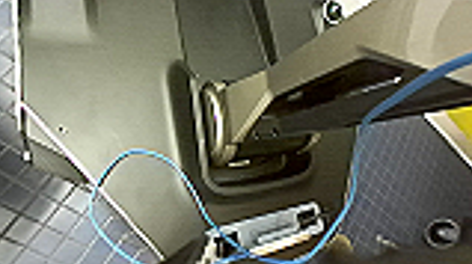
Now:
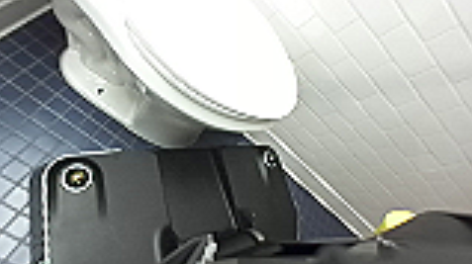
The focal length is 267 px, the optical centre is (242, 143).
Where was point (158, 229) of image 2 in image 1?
[169, 63]
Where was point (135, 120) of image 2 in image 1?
out of view
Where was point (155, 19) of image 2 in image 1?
out of view
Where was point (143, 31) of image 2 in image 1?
out of view
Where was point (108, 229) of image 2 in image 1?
[100, 49]
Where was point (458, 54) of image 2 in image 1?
out of view
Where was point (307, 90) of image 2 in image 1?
out of view
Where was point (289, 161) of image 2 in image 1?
hidden
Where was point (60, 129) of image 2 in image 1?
out of view
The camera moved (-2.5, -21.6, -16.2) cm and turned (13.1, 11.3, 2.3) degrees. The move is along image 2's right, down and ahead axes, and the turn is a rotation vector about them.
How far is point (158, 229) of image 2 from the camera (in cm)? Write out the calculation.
Match in image 1: (169, 63)
Lens distortion: small
Corrected for the turn = (169, 63) rotated by (-13.1, -11.3, -2.3) degrees = (111, 127)
Disparity in y = 127 - 229 = -102 px
Pixels from centre = 127 - 143 = -16 px
Depth = (focal length × move down - pixels from centre × move ahead) / disparity = (267 × (-21.6) - (-16) × (-16.2)) / (-102) = (-5767.2 - 259.2) / (-102) = -6026.4 / (-102) = 59.1 cm
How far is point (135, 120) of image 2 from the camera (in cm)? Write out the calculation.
Match in image 1: out of view, so can't triangulate
Depth by eye ≈ 91.9 cm
